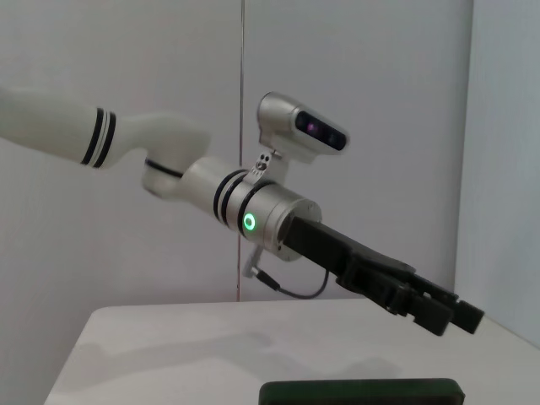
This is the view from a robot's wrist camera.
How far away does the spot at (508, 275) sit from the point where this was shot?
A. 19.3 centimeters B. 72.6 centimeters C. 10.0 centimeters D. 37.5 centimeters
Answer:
B
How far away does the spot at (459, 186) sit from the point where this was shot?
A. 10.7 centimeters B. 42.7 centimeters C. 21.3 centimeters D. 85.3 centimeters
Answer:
D
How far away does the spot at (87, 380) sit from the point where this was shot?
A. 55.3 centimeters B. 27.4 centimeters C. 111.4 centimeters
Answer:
A
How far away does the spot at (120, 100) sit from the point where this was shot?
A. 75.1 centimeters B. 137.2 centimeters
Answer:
A
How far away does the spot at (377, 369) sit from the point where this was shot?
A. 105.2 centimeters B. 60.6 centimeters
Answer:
B
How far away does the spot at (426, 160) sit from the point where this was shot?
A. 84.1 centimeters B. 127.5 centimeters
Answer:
A
